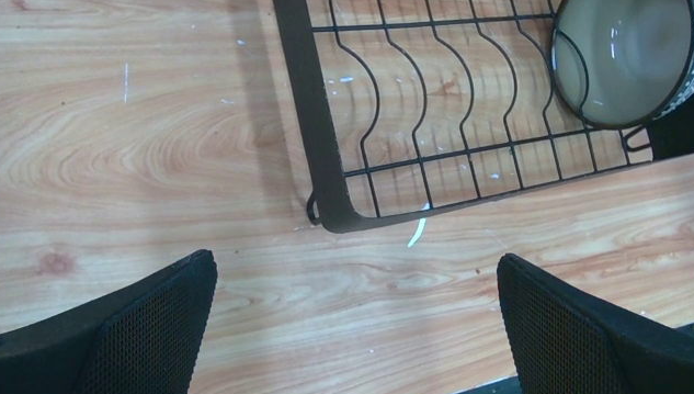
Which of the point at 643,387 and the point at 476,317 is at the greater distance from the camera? point at 476,317
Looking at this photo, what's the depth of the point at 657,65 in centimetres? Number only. 28.8
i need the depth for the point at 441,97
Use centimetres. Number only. 33.4
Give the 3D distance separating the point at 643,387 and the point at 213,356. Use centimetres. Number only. 22.8
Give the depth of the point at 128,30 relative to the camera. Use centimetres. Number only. 27.3
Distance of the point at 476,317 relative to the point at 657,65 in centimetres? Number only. 19.5
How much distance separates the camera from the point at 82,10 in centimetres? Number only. 26.7
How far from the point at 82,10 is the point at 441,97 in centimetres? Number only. 22.7
